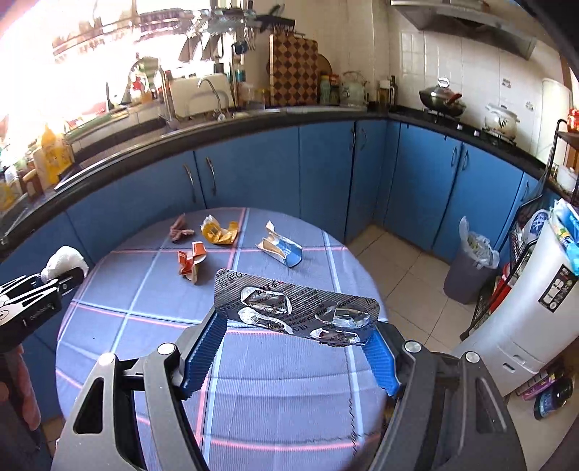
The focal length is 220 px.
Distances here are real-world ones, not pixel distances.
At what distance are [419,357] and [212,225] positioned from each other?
403 mm

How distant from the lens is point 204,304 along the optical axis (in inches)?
12.02

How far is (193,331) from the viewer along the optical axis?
0.274ft

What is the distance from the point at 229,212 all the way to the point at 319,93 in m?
1.28

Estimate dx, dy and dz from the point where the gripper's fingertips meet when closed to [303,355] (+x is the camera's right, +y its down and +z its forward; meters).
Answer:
(0.015, 0.095, 0.114)

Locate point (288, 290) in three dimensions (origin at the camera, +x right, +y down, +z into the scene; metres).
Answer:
(-0.001, 0.019, 0.096)

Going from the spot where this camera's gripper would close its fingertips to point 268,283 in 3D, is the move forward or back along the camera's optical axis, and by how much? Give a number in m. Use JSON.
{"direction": "back", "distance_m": 0.032}

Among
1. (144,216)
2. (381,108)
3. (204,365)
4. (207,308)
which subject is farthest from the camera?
(381,108)

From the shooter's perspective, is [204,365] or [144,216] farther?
[144,216]

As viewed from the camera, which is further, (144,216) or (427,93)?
(427,93)

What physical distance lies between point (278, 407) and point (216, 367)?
0.290 ft

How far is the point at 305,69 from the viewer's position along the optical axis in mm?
947

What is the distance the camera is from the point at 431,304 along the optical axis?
961 millimetres

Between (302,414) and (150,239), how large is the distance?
17.88 inches

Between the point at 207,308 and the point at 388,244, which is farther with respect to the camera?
the point at 388,244

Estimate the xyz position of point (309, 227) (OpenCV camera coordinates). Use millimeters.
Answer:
(40, -37, 444)

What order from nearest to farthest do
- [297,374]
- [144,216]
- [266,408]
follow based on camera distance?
[266,408]
[297,374]
[144,216]

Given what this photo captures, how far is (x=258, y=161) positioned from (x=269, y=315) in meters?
0.64

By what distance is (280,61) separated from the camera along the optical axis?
845mm

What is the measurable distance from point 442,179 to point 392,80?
2.973ft

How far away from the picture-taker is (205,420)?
176mm

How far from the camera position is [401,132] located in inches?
40.18

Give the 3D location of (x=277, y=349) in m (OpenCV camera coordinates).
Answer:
(-0.014, 0.127, 0.251)

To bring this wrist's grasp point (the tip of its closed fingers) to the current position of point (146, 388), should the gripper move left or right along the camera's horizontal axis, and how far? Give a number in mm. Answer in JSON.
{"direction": "left", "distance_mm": 46}

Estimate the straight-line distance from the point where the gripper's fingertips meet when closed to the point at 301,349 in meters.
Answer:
0.15

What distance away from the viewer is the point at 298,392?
0.21m

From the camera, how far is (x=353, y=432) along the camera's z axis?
164mm
